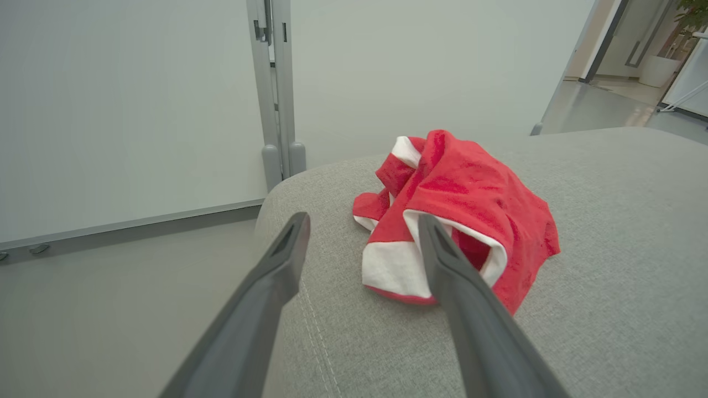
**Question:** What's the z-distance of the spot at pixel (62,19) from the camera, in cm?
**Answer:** 41.8

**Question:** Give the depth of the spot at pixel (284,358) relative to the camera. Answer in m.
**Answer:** 0.228

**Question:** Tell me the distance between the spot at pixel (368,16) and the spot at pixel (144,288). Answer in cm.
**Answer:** 78.1

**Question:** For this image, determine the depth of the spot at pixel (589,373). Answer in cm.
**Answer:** 16.8

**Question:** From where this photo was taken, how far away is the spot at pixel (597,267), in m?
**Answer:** 0.238

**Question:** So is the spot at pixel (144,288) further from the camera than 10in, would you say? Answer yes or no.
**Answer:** yes

